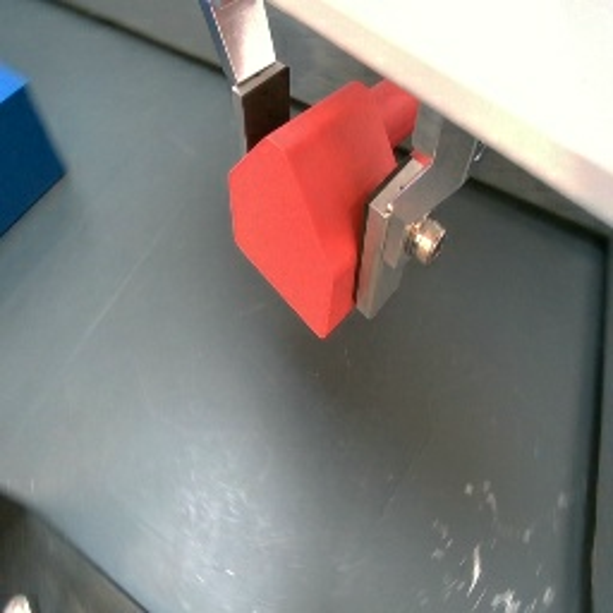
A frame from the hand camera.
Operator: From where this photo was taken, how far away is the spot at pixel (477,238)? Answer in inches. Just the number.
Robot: 9.3
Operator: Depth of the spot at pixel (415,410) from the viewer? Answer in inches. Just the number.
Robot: 7.4
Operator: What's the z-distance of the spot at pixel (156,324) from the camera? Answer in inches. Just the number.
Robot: 8.1
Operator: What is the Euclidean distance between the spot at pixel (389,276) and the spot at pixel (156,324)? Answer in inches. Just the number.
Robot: 5.4
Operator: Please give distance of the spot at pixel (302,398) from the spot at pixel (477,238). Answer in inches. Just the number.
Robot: 5.5
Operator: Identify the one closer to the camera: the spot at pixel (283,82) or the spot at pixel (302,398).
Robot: spot at pixel (283,82)
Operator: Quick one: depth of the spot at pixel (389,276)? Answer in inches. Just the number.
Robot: 4.7
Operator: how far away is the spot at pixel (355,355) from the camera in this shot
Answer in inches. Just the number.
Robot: 7.9
